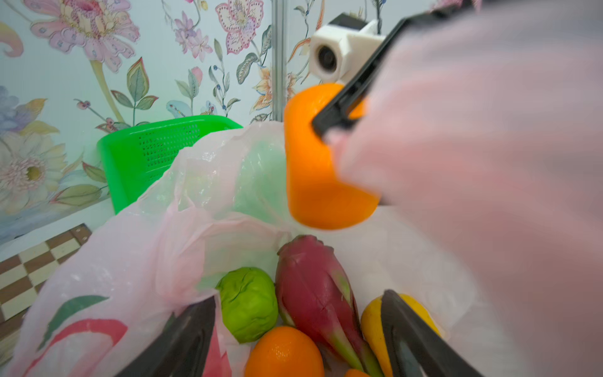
Question: How wide is the creased green fruit @ 248,303 where the fingers would close on it? Round it.
Answer: 0.05 meters

Question: Estimate the distance that separates the creased green fruit @ 248,303 and the scaly magenta dragon fruit @ 313,286. Round it.
Answer: 0.07 meters

